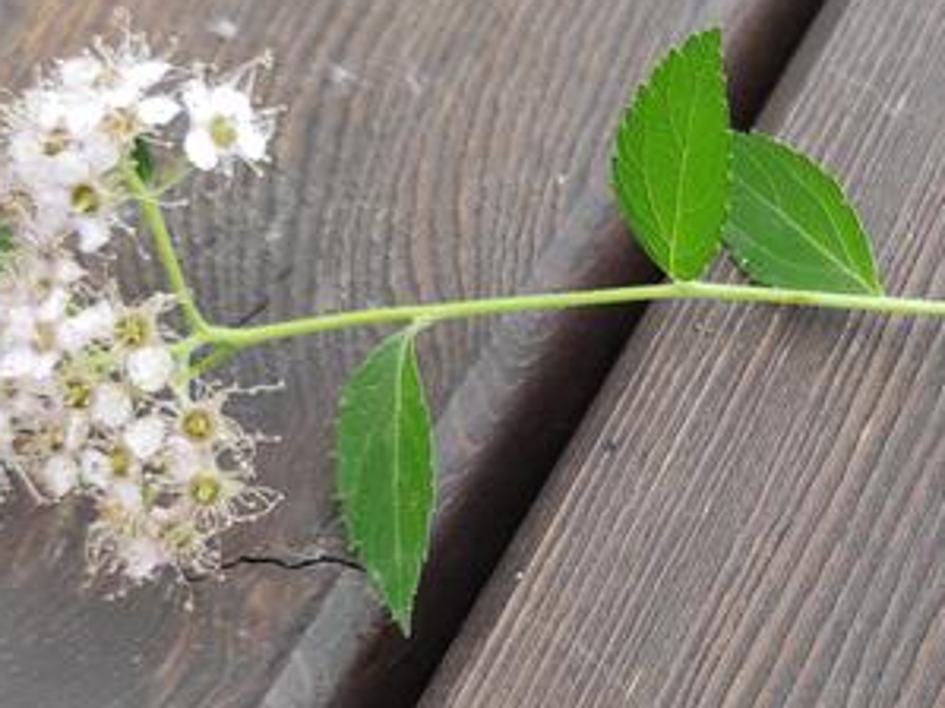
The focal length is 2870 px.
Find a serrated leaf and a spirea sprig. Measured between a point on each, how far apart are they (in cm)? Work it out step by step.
Serrated leaf: at (387, 472), depth ≈ 23.8 cm
Spirea sprig: at (681, 194), depth ≈ 24.5 cm
Offset in the image plane ≈ 3.4 cm
Depth offset = 24.5 − 23.8 = 0.7 cm
Distance = √(offset in the image plane² + depth offset²) = √(3.4² + 0.7²) = 3.5 cm
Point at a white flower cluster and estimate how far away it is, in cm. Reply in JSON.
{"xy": [74, 327], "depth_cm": 22.9}
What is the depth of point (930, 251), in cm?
26.6
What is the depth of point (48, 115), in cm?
23.4
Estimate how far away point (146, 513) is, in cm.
23.6
